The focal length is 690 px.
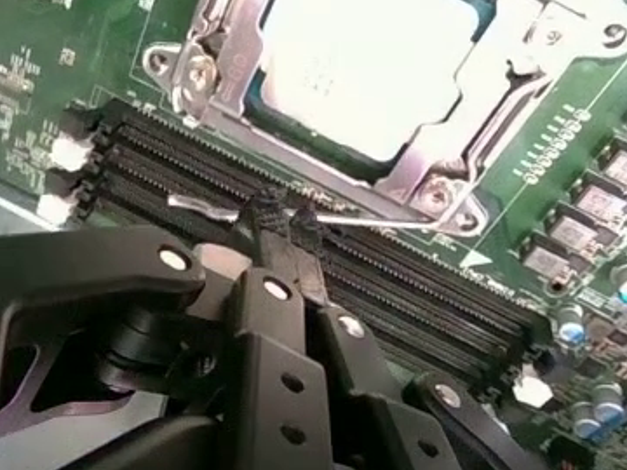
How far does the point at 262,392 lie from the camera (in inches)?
3.35

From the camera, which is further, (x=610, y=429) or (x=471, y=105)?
(x=610, y=429)

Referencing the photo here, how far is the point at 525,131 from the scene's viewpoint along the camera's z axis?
18.2 cm

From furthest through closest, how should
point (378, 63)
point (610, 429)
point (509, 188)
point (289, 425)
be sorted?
point (610, 429) > point (509, 188) > point (378, 63) > point (289, 425)

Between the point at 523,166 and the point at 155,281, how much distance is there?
4.54 inches

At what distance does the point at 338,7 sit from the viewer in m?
0.17

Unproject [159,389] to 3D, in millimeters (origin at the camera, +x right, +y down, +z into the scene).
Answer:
(-25, 25, 108)

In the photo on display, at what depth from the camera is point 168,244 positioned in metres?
0.11

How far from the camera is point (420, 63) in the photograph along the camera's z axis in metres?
0.17

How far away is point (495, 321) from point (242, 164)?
8.6 cm

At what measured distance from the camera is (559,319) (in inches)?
7.96

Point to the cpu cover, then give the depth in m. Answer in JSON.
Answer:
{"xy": [229, 6], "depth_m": 0.170}

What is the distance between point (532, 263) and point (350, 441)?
0.355ft

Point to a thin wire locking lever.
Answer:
(378, 221)

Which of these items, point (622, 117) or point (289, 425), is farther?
point (622, 117)

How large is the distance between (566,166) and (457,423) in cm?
9.3

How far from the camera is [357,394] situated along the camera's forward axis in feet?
0.34

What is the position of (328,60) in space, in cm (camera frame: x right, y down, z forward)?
(0.3, -4.2, 17.1)

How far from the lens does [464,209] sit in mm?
195
